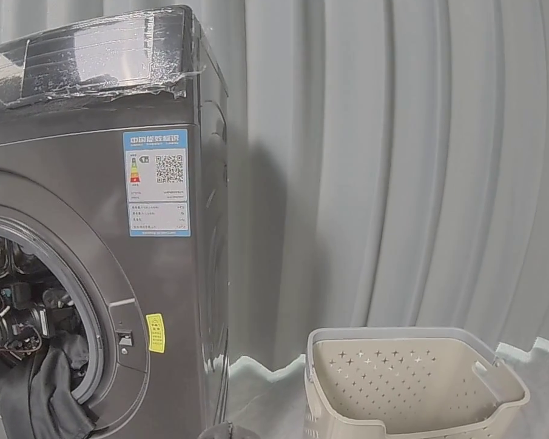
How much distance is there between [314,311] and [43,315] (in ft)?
2.527

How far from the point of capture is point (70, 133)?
0.287 m

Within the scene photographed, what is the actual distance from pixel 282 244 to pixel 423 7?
2.588 ft

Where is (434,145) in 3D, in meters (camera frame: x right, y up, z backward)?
(0.460, 0.217, -0.876)

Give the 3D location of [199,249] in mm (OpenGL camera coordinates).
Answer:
(-80, -31, -329)

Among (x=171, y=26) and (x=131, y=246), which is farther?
(x=131, y=246)

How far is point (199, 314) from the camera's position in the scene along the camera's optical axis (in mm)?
344

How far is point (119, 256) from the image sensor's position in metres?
0.322

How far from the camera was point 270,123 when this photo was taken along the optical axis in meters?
0.831

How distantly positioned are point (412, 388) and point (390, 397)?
5.5 centimetres

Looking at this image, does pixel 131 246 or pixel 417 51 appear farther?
pixel 417 51

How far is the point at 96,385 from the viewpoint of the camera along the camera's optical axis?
36.2 centimetres

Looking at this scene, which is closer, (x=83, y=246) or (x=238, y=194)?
(x=83, y=246)

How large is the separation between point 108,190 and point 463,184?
969mm

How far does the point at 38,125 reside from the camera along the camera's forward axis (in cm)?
28.0

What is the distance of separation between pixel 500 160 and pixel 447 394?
72.5 cm

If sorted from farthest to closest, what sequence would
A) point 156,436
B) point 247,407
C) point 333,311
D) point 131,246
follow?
point 333,311 → point 247,407 → point 156,436 → point 131,246

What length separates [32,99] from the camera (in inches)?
10.60

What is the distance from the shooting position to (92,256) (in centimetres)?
32.4

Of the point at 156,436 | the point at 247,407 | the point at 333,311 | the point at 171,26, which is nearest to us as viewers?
the point at 171,26

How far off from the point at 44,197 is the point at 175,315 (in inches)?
8.16

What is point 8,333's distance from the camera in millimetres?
337

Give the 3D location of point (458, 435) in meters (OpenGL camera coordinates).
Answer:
(0.306, -0.325, -0.401)
